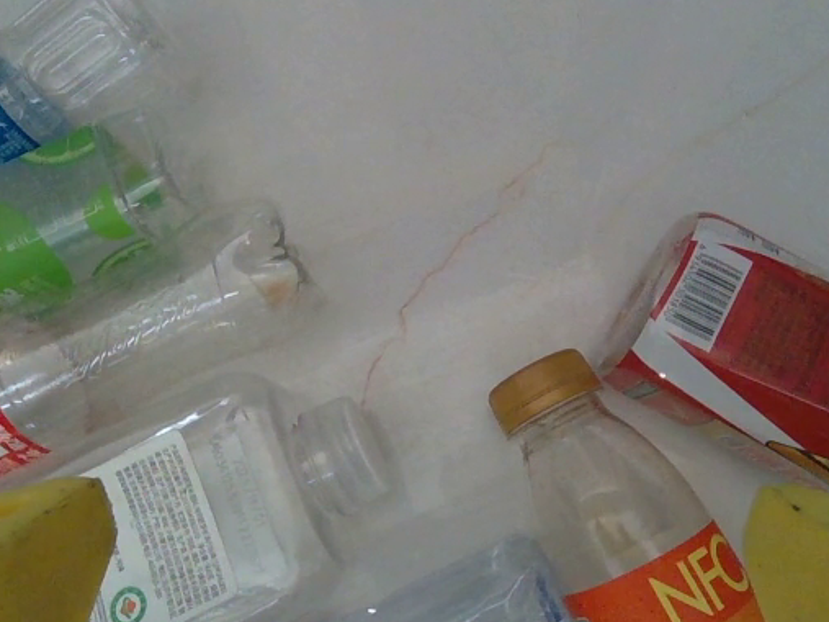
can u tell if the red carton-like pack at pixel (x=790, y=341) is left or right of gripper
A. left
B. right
B. right
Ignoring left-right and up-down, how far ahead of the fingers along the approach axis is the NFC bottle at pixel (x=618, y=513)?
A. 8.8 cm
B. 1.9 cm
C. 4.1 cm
A. 8.8 cm
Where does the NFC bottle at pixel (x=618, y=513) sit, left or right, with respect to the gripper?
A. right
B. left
A. right
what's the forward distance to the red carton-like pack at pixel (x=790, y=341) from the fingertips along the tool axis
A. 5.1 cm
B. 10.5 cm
B. 10.5 cm
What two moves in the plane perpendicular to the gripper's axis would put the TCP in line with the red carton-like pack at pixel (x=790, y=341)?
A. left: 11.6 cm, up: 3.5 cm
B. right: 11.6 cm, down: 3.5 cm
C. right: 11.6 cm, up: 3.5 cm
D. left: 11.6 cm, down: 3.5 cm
B. right: 11.6 cm, down: 3.5 cm
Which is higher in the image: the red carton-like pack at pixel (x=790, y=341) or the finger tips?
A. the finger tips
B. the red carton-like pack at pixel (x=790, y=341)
B. the red carton-like pack at pixel (x=790, y=341)
